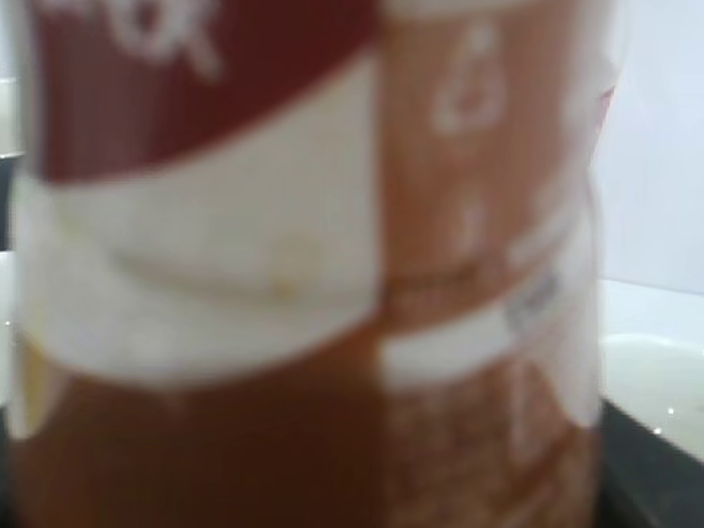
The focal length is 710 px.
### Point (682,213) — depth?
14.3 inches.

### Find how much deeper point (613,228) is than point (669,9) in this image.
2.7 inches.

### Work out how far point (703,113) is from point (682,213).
2.1 inches.

